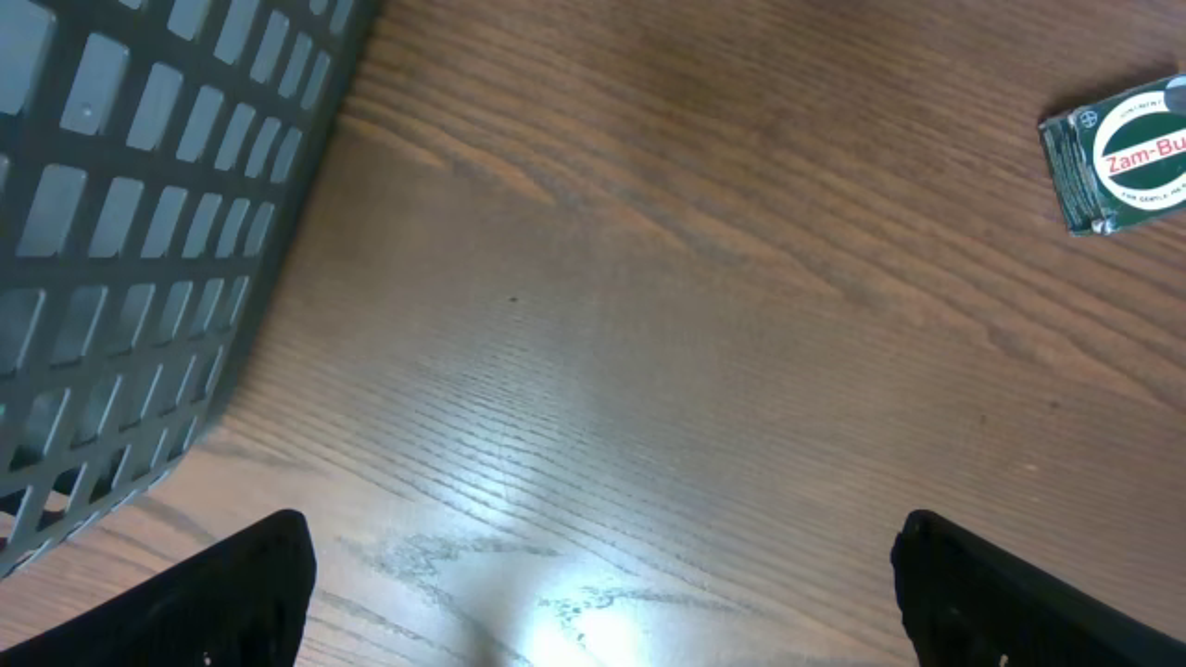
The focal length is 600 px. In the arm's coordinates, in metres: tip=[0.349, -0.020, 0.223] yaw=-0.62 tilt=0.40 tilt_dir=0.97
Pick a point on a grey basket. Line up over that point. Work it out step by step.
Grey basket: at (171, 95)
Where the gripper would land: (600, 372)
Gap right in the picture ≈ -0.131 m
Gap up in the picture ≈ 0.101 m
Picture right, in the arm's axes = (cos(yaw), sin(yaw)) = (cos(-0.62), sin(-0.62)) = (0.814, -0.581)
Picture up, in the arm's axes = (-sin(yaw), cos(yaw)) = (0.581, 0.814)
Move = gap right × picture right + gap up × picture up = -0.131 × (0.814, -0.581) + 0.101 × (0.581, 0.814) = (-0.048, 0.158) m
New position = tip + move = (0.349, -0.020) + (-0.048, 0.158) = (0.301, 0.138) m
Distance to move = √((-0.048)² + 0.158²) = 0.165 m
Lined up already (within 0.02 m)? 0.165 ≥ 0.02, so no
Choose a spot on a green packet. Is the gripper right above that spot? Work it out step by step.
Green packet: at (1114, 141)
Where the gripper would land: (600, 372)
Gap right in the picture ≈ 0.246 m
Gap up in the picture ≈ 0.117 m
Picture right, in the arm's axes = (cos(yaw), sin(yaw)) = (cos(-0.62), sin(-0.62)) = (0.814, -0.581)
Picture up, in the arm's axes = (-sin(yaw), cos(yaw)) = (0.581, 0.814)
Move = gap right × picture right + gap up × picture up = 0.246 × (0.814, -0.581) + 0.117 × (0.581, 0.814) = (0.268, -0.048) m
New position = tip + move = (0.349, -0.020) + (0.268, -0.048) = (0.617, -0.068) m
Distance to move = √(0.268² + (-0.048)²) = 0.272 m
Lined up (within 0.02 m)? 0.272 ≥ 0.02, so no
